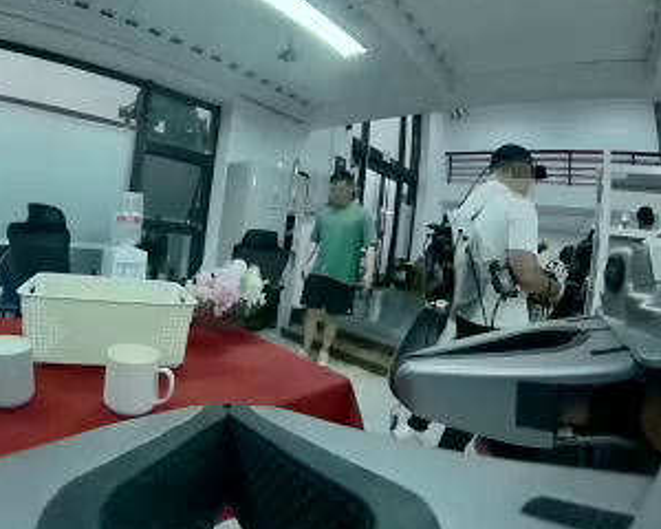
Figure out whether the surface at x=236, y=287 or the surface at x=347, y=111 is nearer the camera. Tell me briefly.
That would be the surface at x=236, y=287.
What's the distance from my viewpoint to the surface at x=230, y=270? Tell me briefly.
Looks like 0.89 m.
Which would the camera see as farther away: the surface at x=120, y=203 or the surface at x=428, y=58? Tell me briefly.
The surface at x=428, y=58 lies farther out.
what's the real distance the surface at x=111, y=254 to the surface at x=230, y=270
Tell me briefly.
Approximately 1.95 m.
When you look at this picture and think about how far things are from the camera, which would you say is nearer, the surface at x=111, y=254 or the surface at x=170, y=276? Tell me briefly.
Should be the surface at x=111, y=254.
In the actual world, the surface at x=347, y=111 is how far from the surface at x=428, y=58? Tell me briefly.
About 1.39 m, straight-line.
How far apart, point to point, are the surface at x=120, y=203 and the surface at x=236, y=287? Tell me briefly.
Just about 2.08 m.
